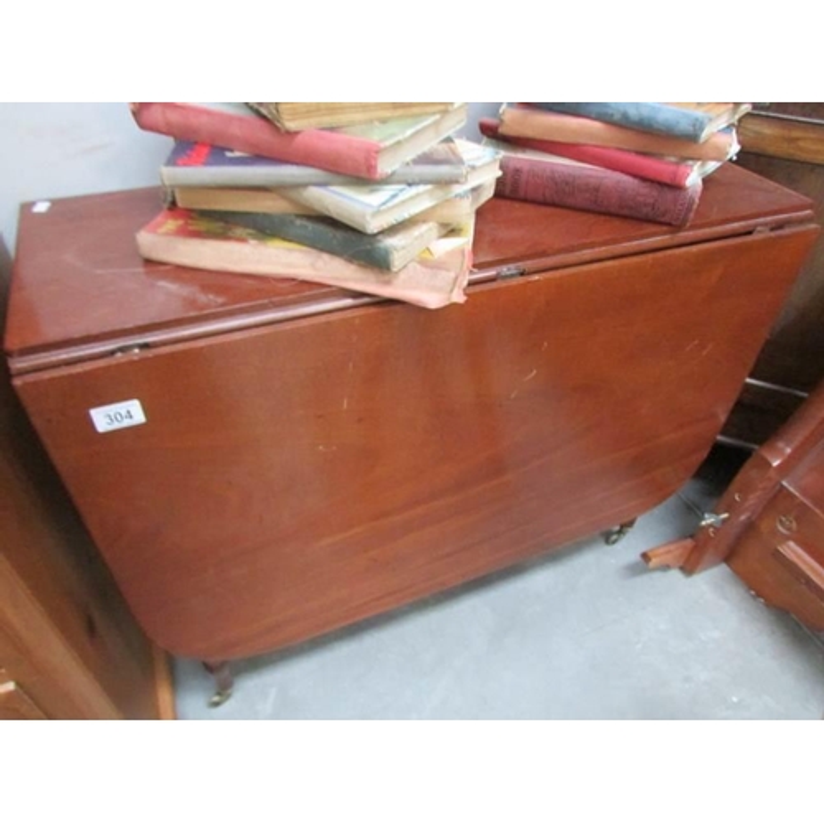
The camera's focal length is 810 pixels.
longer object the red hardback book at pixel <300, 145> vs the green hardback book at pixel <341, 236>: the red hardback book
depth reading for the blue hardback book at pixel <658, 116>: 29.8 inches
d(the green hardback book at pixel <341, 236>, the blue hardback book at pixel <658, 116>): 12.9 inches
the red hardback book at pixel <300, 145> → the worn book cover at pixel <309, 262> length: 3.9 inches
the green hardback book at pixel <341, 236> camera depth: 26.4 inches
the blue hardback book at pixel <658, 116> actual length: 7.6 inches
